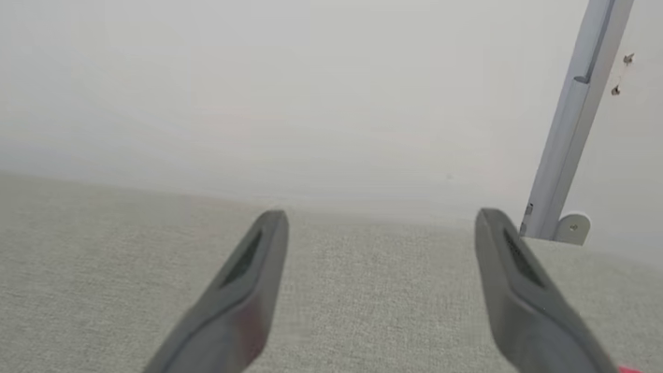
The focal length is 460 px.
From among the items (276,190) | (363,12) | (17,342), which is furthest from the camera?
(276,190)

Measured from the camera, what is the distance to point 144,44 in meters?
0.523

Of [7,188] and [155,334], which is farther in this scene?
[7,188]

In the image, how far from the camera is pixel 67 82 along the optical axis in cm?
56.6

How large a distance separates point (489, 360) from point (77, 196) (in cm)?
35.7

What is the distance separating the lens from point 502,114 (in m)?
0.512

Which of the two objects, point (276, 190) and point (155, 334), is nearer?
point (155, 334)

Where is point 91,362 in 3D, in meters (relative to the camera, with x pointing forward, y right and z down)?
(0.282, -0.136, 0.100)

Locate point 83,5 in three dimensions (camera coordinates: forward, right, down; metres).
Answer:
(0.504, -0.269, -0.198)

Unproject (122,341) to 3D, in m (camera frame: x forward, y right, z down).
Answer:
(0.295, -0.124, 0.092)

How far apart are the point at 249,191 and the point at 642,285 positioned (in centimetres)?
45.0

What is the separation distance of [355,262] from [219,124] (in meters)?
0.292

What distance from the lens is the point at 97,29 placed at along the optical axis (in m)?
0.520

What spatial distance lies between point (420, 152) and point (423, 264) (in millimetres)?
218

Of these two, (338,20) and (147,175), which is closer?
(338,20)

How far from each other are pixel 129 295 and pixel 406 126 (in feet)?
1.121

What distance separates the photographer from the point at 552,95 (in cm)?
49.3

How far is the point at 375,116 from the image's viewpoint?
0.537m

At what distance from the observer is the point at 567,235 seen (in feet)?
2.026

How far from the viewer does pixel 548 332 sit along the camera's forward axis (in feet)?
0.239

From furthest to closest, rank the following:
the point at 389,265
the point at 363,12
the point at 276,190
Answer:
1. the point at 276,190
2. the point at 363,12
3. the point at 389,265

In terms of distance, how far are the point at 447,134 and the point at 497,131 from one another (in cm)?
5.9

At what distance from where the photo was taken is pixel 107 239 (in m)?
0.370
